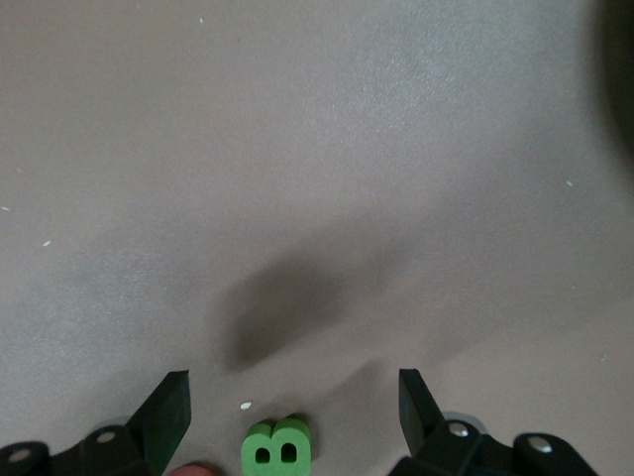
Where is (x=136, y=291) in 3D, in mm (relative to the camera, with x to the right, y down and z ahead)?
(-79, 22, 165)

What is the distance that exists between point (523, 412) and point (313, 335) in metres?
0.104

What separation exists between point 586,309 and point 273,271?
0.458 ft

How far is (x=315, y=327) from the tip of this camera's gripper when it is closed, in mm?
23

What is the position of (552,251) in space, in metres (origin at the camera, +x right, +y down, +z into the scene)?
(0.101, 0.005, 0.165)

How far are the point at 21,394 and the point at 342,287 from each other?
15.2cm

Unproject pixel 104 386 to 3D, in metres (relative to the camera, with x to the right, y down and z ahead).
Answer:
(-0.097, 0.066, 0.171)

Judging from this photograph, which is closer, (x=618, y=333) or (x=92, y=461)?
(x=92, y=461)

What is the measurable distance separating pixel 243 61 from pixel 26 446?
0.473 feet

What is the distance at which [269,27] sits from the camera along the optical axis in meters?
0.151

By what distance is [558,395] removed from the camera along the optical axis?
17.4 centimetres

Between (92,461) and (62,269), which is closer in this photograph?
(92,461)

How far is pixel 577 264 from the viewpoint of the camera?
0.166 metres

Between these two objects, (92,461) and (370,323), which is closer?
(92,461)

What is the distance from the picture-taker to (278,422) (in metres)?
0.171

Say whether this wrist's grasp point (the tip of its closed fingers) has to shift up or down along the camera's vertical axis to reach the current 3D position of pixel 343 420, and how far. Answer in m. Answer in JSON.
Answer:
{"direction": "down", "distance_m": 0.023}

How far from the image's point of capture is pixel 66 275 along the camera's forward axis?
16.4 centimetres

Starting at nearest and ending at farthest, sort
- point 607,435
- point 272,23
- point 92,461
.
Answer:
point 92,461 < point 272,23 < point 607,435

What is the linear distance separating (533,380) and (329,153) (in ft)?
0.451

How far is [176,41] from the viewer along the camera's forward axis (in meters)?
0.152

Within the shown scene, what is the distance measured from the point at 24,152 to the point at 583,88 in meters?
0.231

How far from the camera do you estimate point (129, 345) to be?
0.552 feet

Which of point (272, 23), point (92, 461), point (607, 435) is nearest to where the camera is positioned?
point (92, 461)

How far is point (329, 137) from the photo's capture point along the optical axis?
6.20 inches

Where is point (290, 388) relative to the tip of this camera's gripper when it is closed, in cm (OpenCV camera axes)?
(-0.2, 0.7, 0.9)

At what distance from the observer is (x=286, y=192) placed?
16.0cm

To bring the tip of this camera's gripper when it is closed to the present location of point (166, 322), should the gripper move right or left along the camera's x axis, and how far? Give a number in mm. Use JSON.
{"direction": "left", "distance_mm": 56}
